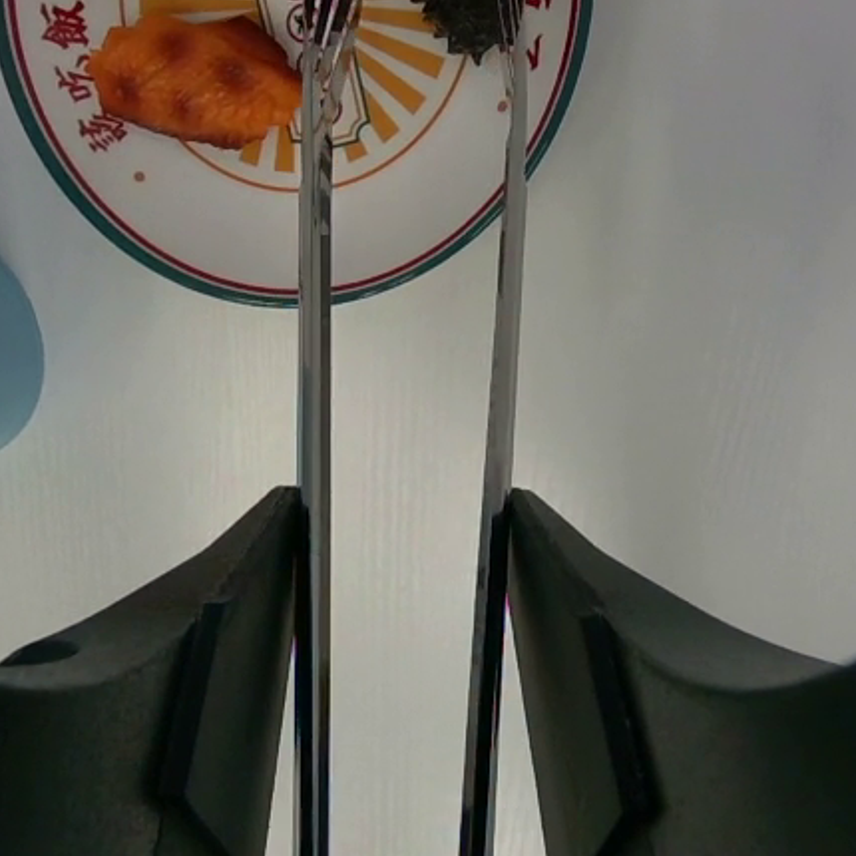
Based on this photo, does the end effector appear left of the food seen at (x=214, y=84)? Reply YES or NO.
NO
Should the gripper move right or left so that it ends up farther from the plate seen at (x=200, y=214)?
Right
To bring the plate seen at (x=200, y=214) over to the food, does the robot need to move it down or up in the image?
Up
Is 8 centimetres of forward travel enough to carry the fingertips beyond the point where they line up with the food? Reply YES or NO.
NO
